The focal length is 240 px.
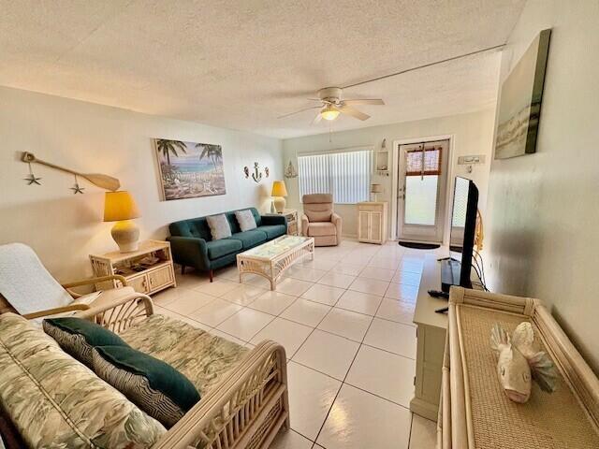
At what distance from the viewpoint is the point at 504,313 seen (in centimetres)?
92

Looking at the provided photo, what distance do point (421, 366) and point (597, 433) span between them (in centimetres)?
89

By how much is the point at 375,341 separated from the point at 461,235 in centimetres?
109

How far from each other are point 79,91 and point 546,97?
3.50 metres

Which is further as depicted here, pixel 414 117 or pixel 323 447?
pixel 414 117

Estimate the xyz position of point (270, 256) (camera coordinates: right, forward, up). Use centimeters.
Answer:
(-36, 299, -40)

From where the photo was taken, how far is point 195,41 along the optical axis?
63.1 inches

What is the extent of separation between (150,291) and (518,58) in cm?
378

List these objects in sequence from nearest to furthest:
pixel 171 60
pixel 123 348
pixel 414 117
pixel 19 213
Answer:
pixel 123 348, pixel 171 60, pixel 19 213, pixel 414 117

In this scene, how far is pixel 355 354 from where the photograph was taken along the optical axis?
182 centimetres

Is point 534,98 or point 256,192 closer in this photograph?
point 534,98

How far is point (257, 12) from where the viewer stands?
4.47 feet

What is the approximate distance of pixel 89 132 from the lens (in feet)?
8.79

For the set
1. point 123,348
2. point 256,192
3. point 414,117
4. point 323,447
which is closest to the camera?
point 123,348

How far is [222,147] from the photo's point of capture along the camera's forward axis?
4254 millimetres

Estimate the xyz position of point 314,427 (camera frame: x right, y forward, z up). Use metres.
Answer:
(0.08, 1.33, -1.11)

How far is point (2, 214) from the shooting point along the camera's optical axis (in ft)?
7.09

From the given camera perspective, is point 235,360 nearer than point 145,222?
Yes

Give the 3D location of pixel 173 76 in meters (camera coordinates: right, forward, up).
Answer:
(-1.08, 2.10, 1.28)

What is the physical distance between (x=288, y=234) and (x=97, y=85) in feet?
11.5

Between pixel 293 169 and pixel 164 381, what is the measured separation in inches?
207

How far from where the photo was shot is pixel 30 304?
1.82 metres

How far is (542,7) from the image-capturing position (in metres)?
1.11
